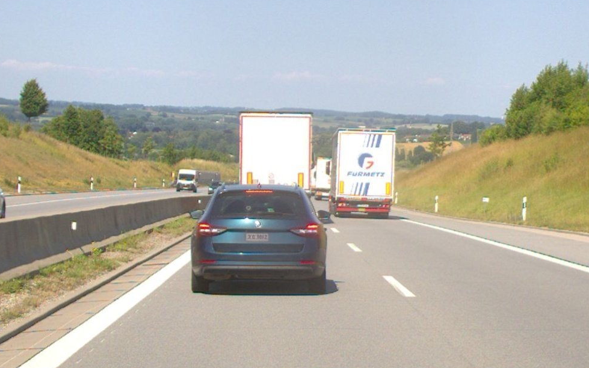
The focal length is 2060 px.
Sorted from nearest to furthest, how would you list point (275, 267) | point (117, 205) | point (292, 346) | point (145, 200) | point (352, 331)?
point (292, 346), point (352, 331), point (275, 267), point (117, 205), point (145, 200)

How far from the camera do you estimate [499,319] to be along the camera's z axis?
74.2ft

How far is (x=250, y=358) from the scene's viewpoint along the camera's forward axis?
17.5 m

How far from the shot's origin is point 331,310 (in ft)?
78.5

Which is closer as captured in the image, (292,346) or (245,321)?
(292,346)

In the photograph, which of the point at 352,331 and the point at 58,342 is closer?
the point at 58,342

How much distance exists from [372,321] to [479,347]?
12.0 feet

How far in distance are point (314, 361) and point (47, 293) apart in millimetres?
8857

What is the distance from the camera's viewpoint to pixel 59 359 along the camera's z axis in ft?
56.1

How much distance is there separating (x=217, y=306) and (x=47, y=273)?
517 cm

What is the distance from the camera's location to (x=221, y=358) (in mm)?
17428

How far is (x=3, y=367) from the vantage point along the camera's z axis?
54.8ft

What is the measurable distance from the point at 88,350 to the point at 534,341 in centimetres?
428

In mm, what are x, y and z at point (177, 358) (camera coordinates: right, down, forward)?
(-989, 1466, 17401)

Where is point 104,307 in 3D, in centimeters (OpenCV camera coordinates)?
(-224, 144, 2426)

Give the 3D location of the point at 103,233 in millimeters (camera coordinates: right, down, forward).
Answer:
(-3540, 900, 38334)

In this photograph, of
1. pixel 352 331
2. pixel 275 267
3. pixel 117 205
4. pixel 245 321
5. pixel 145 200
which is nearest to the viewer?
pixel 352 331

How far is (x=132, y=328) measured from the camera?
20.7 metres

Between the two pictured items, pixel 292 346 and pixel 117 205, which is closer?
pixel 292 346

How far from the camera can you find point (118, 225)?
4153cm

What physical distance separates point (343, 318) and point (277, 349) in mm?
4381

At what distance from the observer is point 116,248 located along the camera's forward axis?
37903mm

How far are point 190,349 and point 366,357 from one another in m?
1.64
